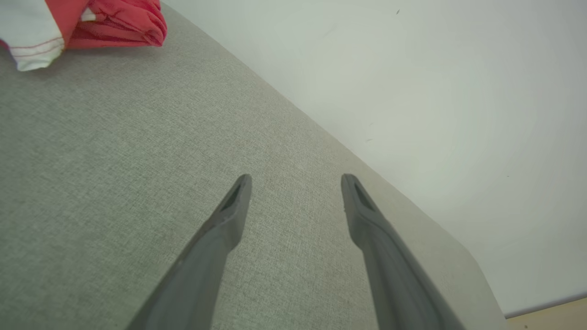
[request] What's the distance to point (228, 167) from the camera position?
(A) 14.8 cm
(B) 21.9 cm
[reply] B
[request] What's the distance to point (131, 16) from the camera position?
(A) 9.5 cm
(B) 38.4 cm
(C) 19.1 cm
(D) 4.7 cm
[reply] C
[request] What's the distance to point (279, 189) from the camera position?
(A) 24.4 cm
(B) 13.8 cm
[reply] A
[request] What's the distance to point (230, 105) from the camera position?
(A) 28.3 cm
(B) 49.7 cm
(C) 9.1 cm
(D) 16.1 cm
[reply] A
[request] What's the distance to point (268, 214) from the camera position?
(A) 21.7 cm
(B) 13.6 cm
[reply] A
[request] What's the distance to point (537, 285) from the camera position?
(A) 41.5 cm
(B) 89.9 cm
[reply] B
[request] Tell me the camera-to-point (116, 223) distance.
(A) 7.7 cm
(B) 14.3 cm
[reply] B
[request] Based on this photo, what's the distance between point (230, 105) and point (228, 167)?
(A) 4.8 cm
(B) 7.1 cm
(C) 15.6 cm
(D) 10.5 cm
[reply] D
